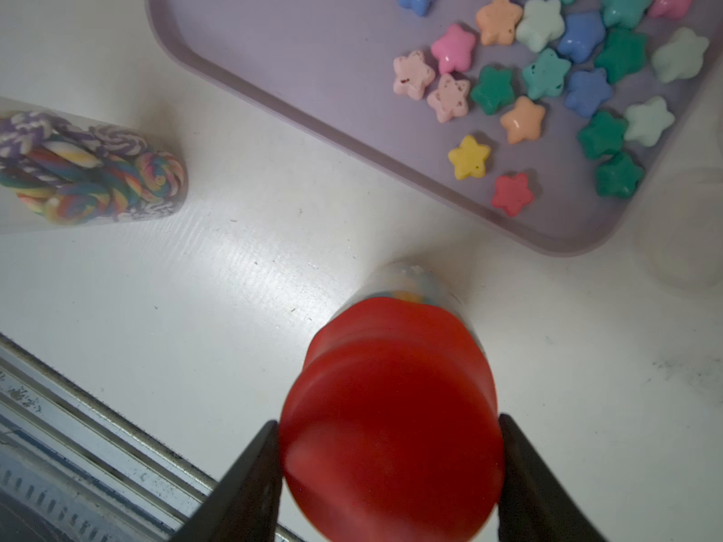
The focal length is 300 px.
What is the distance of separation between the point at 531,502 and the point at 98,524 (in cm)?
38.4

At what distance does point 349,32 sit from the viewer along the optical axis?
179 mm

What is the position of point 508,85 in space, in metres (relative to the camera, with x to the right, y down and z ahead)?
(0.083, -0.098, 0.164)

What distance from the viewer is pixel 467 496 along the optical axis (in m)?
0.07

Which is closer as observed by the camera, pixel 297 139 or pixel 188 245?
pixel 297 139

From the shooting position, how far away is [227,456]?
25.8 centimetres

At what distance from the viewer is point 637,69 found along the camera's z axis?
0.510 ft

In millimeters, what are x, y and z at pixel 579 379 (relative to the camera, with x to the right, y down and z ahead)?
(152, 70, 203)

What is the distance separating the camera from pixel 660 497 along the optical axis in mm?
212

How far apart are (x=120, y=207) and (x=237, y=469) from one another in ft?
0.54

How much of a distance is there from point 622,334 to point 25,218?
12.96 inches

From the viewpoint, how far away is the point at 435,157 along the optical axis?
186mm

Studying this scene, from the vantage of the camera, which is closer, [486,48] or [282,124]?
[486,48]

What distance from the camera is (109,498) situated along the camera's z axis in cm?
28.0

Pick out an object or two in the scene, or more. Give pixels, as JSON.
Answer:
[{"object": "lid", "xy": [392, 371]}]

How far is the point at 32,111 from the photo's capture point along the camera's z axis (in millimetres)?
140

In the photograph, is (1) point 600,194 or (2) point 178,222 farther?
(2) point 178,222

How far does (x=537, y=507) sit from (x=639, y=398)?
0.685 ft
